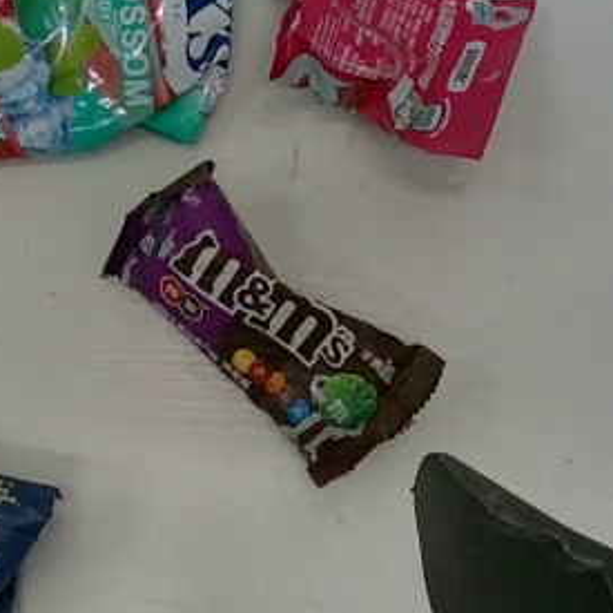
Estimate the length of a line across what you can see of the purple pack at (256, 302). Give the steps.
Physical size ~ 12.4 cm
Endpoints: (148, 197), (394, 436)
Apparent size = sqrt((394 - 148)**2 + (436 - 197)**2) = 343 px
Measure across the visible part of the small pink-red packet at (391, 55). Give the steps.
Physical size ~ 8.5 cm
Endpoints: (280, 31), (508, 81)
Apparent size = sqrt((508 - 280)**2 + (81 - 31)**2) = 233 px
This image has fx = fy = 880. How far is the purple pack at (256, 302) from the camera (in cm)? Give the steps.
Depth = focal length * physical size / apparent size = 880 * 12.4 / 343 = 31.8 cm
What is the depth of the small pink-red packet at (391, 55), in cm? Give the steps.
Depth = focal length * physical size / apparent size = 880 * 8.5 / 233 = 32.1 cm
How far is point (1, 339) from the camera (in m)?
0.340
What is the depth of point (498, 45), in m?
0.316
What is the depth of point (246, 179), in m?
0.340
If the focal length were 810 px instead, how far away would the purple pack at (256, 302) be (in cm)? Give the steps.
Depth = focal length * physical size / apparent size = 810 * 12.4 / 343 = 29.3 cm
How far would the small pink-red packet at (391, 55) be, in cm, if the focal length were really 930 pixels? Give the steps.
Depth = focal length * physical size / apparent size = 930 * 8.5 / 233 = 33.9 cm
